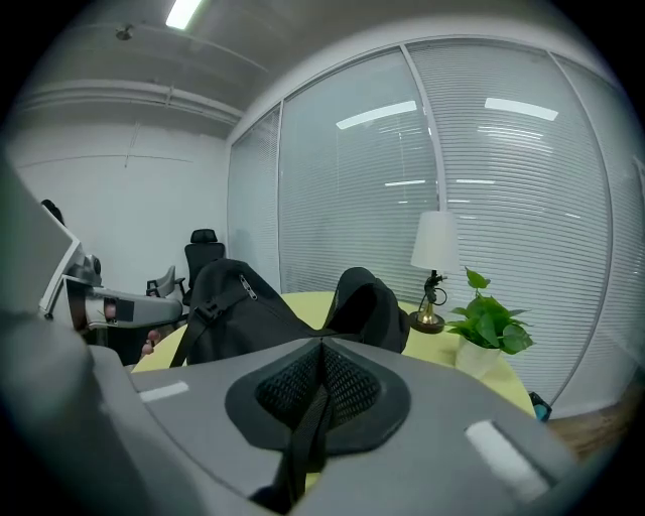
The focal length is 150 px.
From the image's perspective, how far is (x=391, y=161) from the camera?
66.5 cm

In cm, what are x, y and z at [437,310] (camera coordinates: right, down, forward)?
(55.7, 25.1, 61.5)

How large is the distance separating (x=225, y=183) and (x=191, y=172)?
488 millimetres

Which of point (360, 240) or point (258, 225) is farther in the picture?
point (258, 225)

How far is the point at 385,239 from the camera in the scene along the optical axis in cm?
73.5

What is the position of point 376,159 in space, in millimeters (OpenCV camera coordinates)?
(286, -534, 708)

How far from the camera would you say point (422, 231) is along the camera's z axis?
43.0 centimetres

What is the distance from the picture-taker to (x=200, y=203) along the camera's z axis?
63.68 inches

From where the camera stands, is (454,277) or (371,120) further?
(371,120)

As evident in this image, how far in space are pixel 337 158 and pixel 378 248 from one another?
0.60m

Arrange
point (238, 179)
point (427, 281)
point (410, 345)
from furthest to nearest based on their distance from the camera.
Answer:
point (238, 179), point (427, 281), point (410, 345)

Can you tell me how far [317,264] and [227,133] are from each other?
261.0cm

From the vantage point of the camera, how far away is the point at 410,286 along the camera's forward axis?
678 mm

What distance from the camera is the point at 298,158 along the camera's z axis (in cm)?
100.5

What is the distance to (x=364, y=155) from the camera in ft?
2.43

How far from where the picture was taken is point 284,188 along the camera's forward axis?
1113 mm

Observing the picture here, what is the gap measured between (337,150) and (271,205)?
0.69 meters

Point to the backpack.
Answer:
(243,313)
